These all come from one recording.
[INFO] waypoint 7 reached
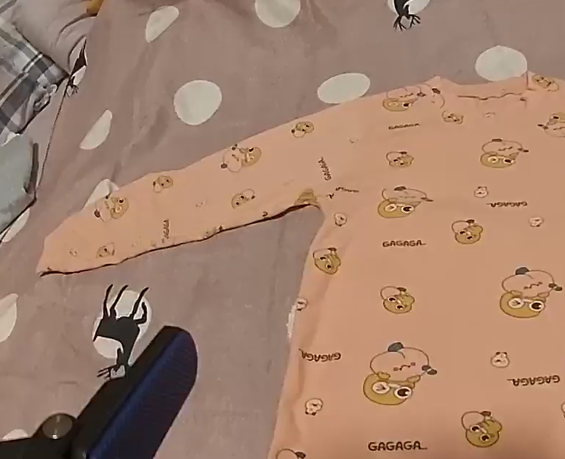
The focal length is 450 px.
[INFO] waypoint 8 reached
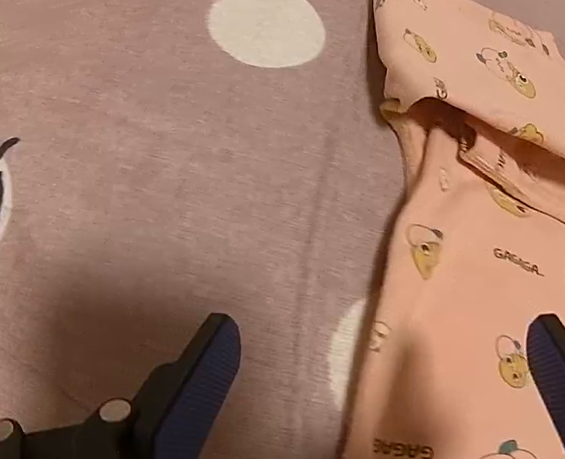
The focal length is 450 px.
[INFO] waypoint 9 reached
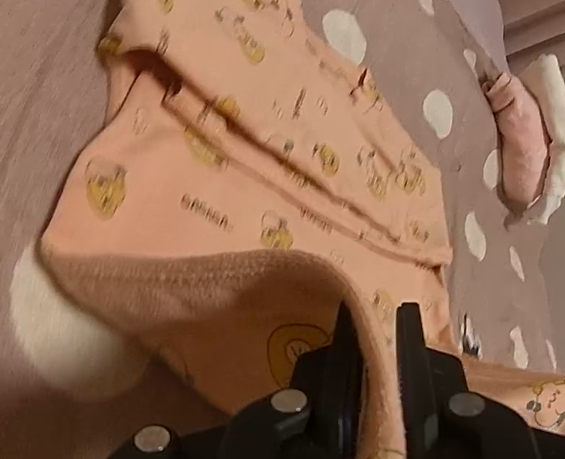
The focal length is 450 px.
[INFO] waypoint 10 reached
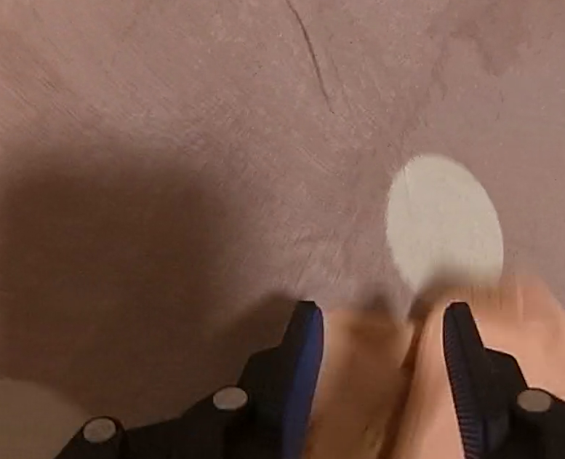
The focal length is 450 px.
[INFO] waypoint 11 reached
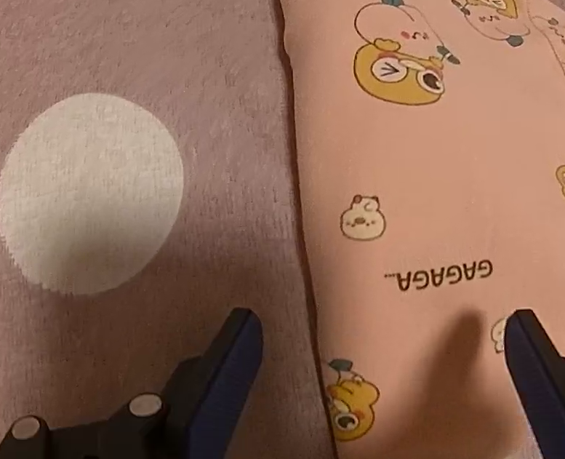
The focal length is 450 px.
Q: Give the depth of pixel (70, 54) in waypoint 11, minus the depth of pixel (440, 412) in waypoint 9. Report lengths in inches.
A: 3.0 in.
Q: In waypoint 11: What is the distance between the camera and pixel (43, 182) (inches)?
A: Approx. 5.2 in.
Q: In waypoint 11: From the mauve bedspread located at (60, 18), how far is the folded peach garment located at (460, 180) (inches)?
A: Approx. 6.8 in.
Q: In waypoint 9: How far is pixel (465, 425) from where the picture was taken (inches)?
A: Approx. 2.7 in.
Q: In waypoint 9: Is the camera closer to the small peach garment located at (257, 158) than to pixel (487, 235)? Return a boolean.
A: True
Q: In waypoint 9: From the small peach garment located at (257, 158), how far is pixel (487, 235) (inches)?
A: Approx. 18.7 in.
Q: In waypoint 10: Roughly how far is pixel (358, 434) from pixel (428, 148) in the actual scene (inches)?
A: Approx. 4.9 in.
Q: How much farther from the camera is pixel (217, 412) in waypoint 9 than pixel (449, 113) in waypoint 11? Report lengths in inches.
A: 2.6 in.
